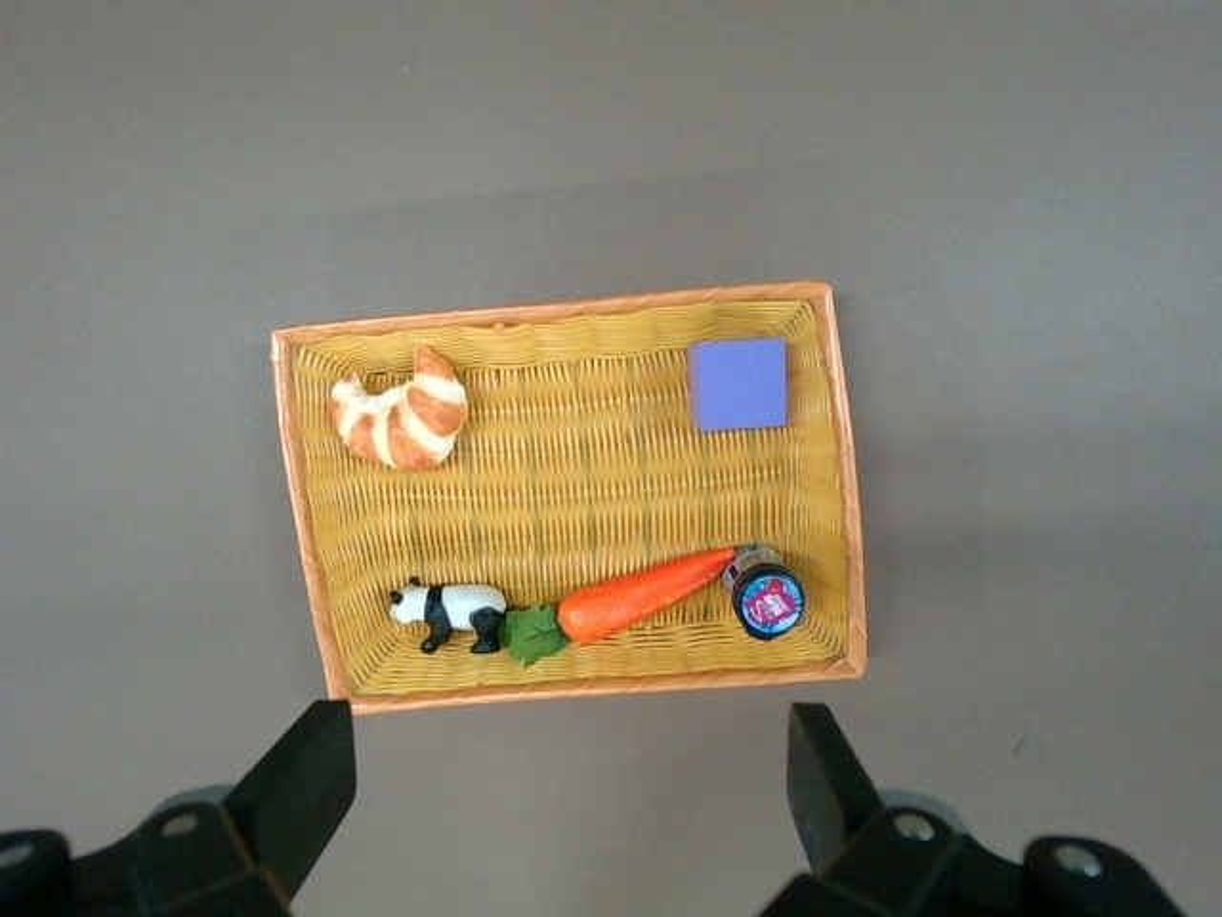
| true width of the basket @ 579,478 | 27.6 centimetres |
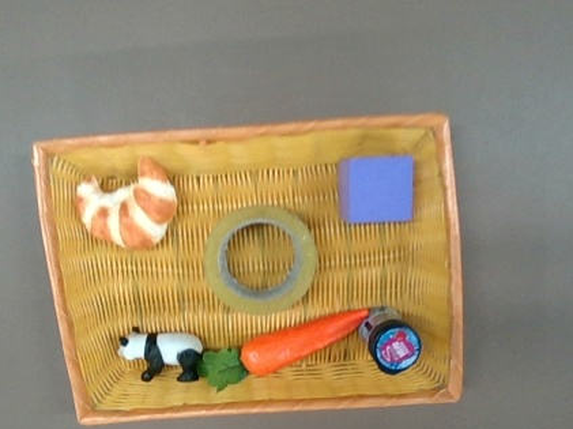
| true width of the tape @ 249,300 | 11.1 centimetres |
